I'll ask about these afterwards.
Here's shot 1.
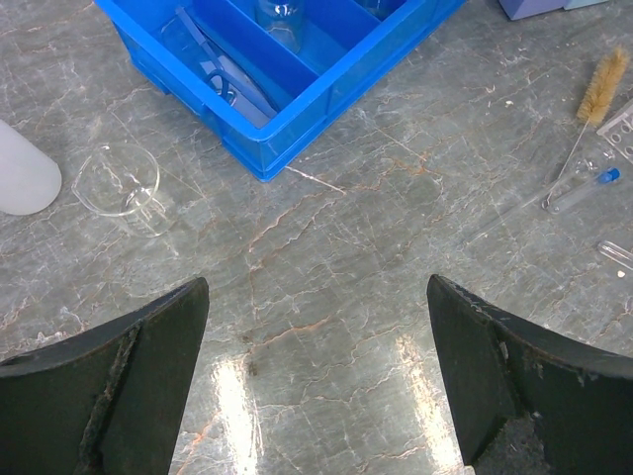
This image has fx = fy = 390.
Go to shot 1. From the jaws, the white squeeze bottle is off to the left as seen in the photo.
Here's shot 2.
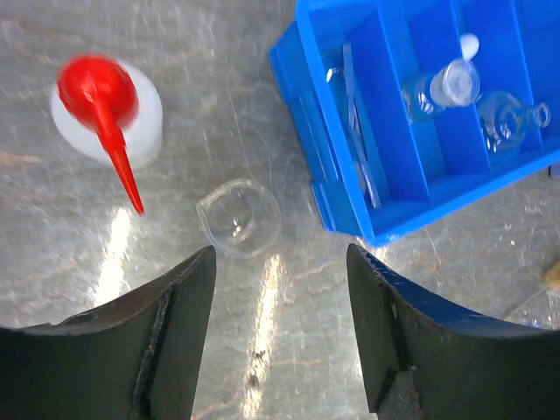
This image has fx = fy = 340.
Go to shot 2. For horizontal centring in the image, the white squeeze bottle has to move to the right.
